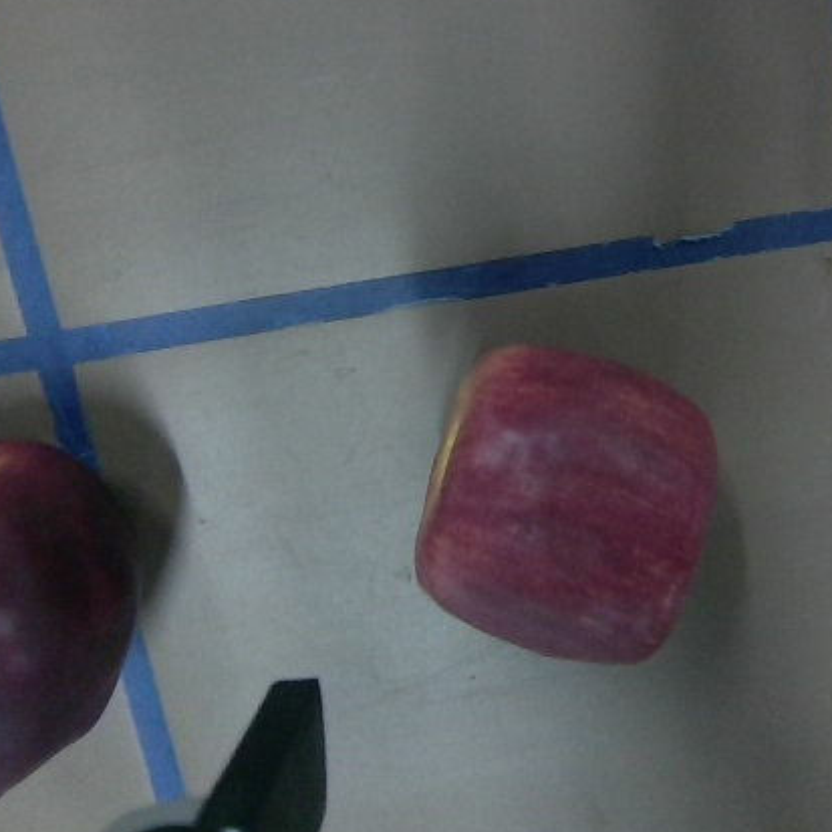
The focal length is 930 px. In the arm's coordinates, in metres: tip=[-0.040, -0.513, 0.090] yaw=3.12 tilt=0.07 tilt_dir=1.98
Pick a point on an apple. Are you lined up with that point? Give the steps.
Apple: pixel (7, 569)
Going straight down, the gripper lands at: (577, 567)
Error right in the image ≈ -0.136 m
Error up in the image ≈ -0.002 m
Image right, in the arm's axes = (cos(yaw), sin(yaw)) = (cos(3.12), sin(3.12)) = (-1.000, 0.022)
Image up, in the arm's axes = (-sin(yaw), cos(yaw)) = (-0.022, -1.000)
Move = error right · image right + error up · image up = -0.136 · (-1.000, 0.022) + (-0.002) · (-0.022, -1.000) = (0.136, -0.001) m
New position = tip + move = (-0.040, -0.513) + (0.136, -0.001) = (0.096, -0.514) m
Distance to move = √(0.136² + (-0.001)²) = 0.136 m
Lined up (within 0.02 m)? 0.136 ≥ 0.02, so no
